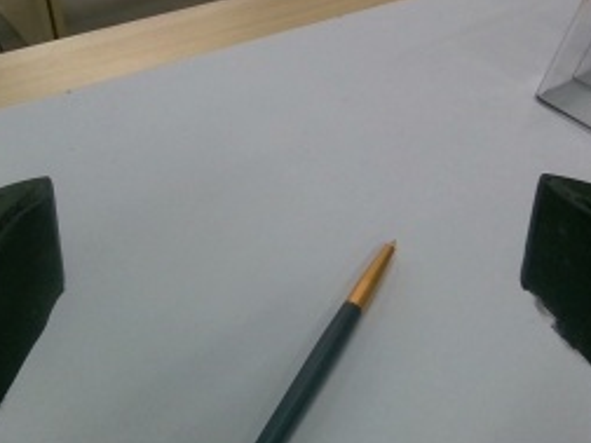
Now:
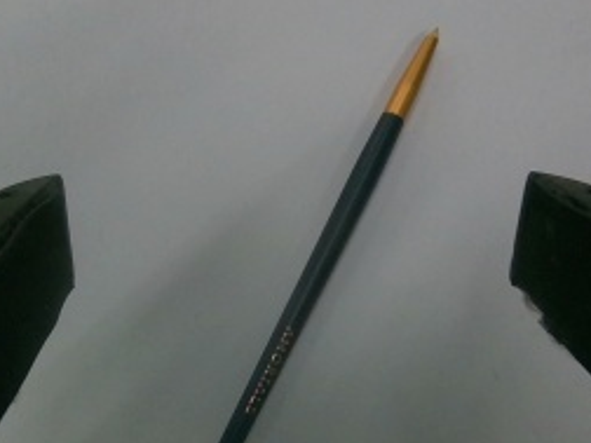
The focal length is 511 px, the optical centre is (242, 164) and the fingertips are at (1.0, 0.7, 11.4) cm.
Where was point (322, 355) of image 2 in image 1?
out of view
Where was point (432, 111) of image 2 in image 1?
[389, 308]
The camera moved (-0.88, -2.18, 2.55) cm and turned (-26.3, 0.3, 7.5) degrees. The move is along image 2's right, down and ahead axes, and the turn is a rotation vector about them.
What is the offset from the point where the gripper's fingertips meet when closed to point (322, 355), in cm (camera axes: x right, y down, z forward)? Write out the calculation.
In image 1: out of view, so can't triangulate
Depth by eye ≈ 13.7 cm
Right of the camera = (x − centre x) × depth ÷ focal length = (322 − 242) × 13.7 ÷ 511 = 2.1 cm
Down from the camera = (y − centre y) × depth ÷ focal length = (355 − 164) × 13.7 ÷ 511 = 5.1 cm
From the fingertips = (right, down, depth) − fingertips = (2.1, 5.1, 13.7) − (1.0, 0.7, 11.4) = (1.1, 4.4, 2.3) cm
Between the fingers? no
